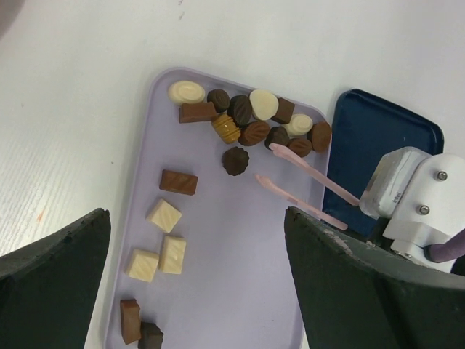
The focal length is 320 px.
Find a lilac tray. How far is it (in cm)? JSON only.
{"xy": [224, 305], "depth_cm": 33.6}
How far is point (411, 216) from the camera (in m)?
0.16
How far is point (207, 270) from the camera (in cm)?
33.1
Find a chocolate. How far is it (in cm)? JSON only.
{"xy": [176, 182], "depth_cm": 31.0}
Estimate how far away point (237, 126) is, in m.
0.34
